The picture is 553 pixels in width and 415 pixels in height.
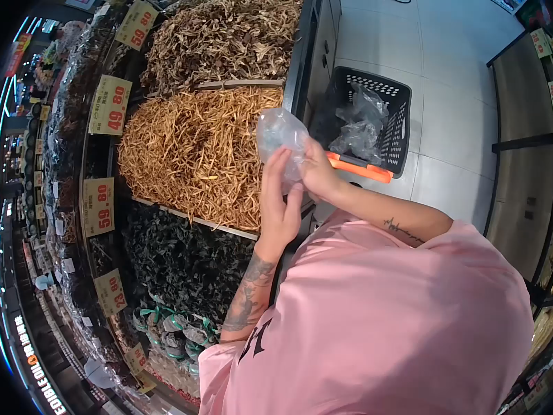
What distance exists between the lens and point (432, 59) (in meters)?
0.988

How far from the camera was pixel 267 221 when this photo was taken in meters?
0.323

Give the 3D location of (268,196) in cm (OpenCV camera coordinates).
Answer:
(-1.1, -1.6, 31.3)

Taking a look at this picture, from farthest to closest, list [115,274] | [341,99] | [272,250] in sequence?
[341,99], [115,274], [272,250]

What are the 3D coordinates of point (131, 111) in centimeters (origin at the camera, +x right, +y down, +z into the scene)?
(-60.8, -38.8, 65.3)

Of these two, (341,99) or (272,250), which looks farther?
(341,99)

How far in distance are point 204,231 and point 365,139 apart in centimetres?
95.9

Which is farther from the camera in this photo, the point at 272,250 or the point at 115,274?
the point at 115,274

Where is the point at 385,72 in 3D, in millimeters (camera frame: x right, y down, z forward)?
(758, -962, 1128)

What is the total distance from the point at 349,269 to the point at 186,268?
0.514 metres

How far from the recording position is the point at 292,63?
50.4cm

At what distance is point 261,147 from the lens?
0.340 meters

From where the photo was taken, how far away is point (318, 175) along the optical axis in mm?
309

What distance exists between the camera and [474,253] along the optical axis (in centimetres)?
14.9

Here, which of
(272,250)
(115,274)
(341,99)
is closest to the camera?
(272,250)

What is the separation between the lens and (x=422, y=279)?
6.33 inches

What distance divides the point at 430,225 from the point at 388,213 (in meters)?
0.081

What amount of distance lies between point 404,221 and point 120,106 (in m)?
0.919

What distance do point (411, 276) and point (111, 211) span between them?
3.091 ft

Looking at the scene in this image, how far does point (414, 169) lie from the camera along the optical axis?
1.189m

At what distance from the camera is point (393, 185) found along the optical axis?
4.140 ft

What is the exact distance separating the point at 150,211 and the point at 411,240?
0.804 meters
